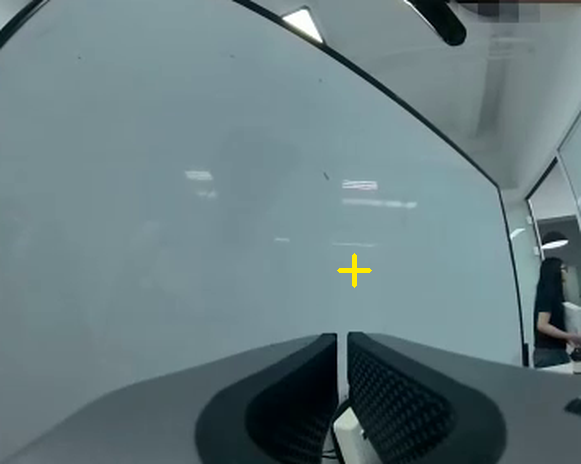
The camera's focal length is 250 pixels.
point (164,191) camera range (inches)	8
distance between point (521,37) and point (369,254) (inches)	101
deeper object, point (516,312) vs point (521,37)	point (521,37)
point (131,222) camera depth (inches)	8
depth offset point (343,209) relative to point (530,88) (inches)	-39
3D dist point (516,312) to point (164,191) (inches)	36
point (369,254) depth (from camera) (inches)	12
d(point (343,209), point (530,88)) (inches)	99
